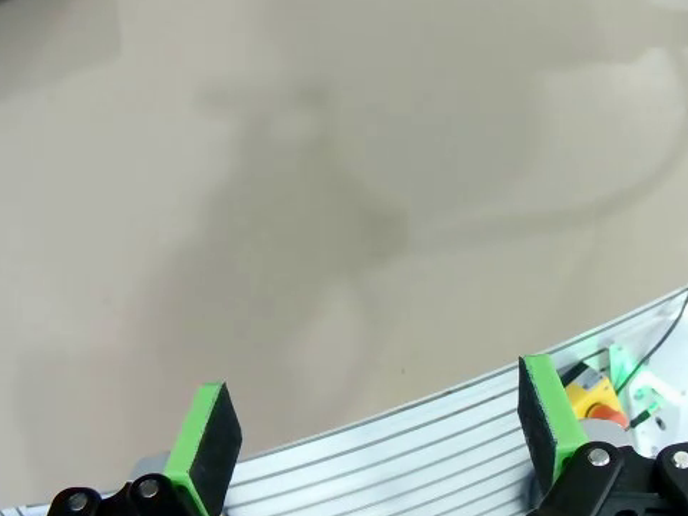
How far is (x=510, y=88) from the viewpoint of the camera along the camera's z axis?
37.1 cm

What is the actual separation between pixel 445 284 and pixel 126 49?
0.289 metres

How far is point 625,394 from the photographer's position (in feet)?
2.026

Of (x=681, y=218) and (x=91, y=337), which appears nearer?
(x=91, y=337)

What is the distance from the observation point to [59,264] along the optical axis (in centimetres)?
33.2

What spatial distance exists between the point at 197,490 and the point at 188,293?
0.260m

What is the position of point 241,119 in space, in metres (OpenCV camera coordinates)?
(-0.070, -0.092, 0.337)

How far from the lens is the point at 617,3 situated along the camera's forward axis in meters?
0.373

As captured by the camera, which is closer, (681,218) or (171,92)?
(171,92)

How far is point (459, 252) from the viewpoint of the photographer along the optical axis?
0.392 metres

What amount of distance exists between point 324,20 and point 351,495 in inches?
20.39

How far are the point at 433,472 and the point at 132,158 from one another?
500 millimetres

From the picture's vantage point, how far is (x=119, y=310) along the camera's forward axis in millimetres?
348

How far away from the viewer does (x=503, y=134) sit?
1.240 ft

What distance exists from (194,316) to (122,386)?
3.21 inches

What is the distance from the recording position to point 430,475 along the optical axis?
603 millimetres

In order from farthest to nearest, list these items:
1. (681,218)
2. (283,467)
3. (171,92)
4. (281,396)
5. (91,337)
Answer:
(283,467) → (681,218) → (281,396) → (91,337) → (171,92)

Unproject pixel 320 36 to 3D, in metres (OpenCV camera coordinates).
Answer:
(-0.017, -0.151, 0.335)

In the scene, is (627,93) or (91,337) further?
(627,93)

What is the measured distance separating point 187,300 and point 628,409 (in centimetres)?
59.3

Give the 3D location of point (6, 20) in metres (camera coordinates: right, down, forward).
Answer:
(-0.239, -0.162, 0.283)

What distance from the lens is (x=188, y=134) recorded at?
1.089 feet

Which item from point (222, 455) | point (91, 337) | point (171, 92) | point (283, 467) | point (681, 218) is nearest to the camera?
point (222, 455)
